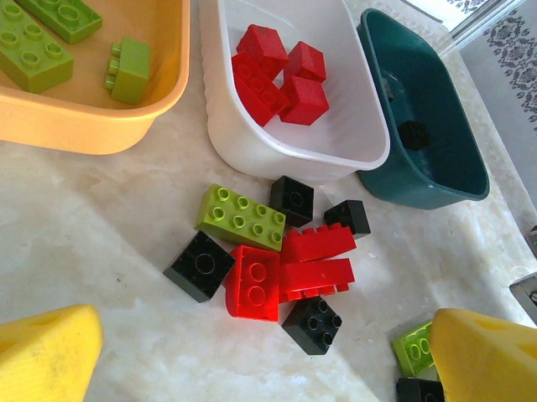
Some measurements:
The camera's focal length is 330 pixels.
**Question:** Left or right: which way does the lime eight-stud brick near 230,217 travel to reach the orange tray near 75,117 in this shot?
**Answer:** Left.

**Question:** To get to the white tray near 347,141, which way along the depth axis does the orange tray near 75,117 move, closer to the camera or farther from it?
**Answer:** Farther.

**Question:** Would the robot find the lime eight-stud brick near 230,217 too wide for its fingers, which open to 8 cm? Yes or no?
**Answer:** No.

**Question:** To get the lime eight-stud brick near 230,217 onto the orange tray near 75,117, is the required image direction down or up?
**Answer:** Up.

**Question:** which direction does the white tray near 347,141 need to be dragged to reach the orange tray near 75,117, right or left?
**Answer:** Left.

